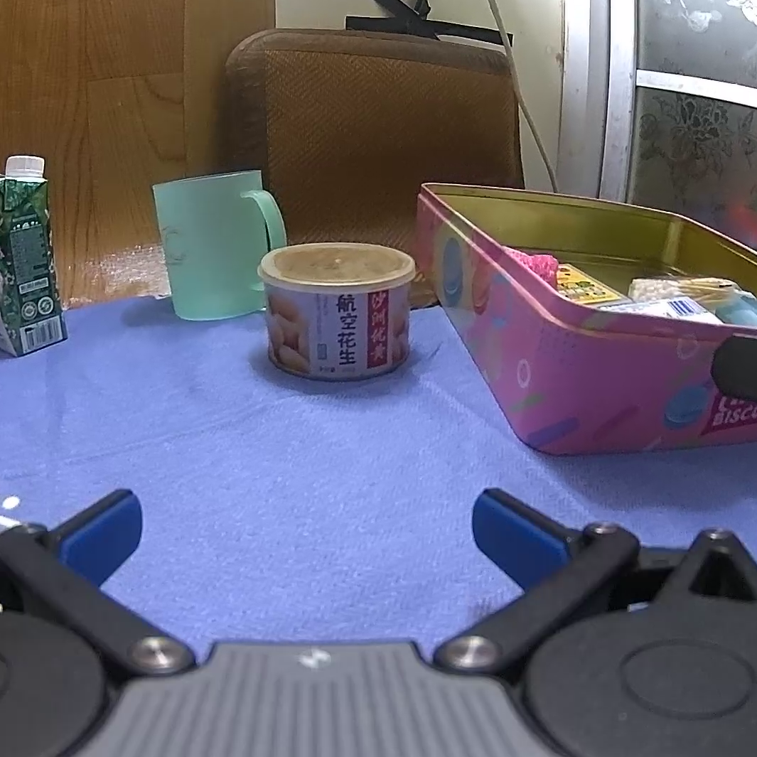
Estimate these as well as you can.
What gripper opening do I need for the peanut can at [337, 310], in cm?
7.5 centimetres

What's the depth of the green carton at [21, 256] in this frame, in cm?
29.6 centimetres

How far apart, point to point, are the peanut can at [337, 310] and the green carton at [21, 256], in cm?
20.8 centimetres

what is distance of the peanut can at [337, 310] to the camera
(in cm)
25.5 centimetres

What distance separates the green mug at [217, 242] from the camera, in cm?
33.4 centimetres

